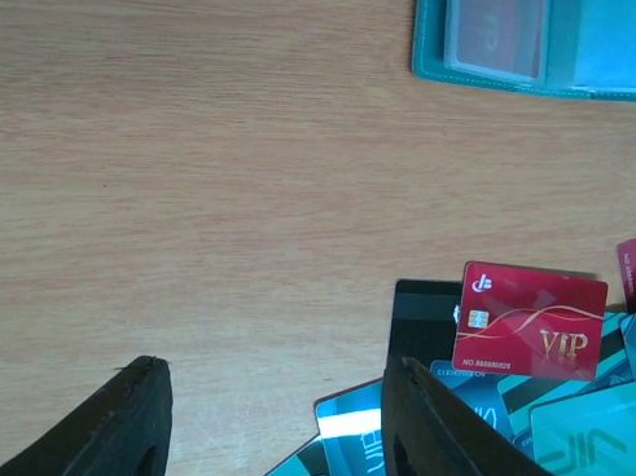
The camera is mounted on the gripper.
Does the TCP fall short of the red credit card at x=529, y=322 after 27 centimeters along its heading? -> no
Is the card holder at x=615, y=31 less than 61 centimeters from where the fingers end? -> yes
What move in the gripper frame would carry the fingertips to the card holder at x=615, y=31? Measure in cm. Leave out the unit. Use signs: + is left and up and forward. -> -16, 4, 18
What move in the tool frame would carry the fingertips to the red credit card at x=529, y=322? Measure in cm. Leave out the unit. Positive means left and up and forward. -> -13, -10, 14
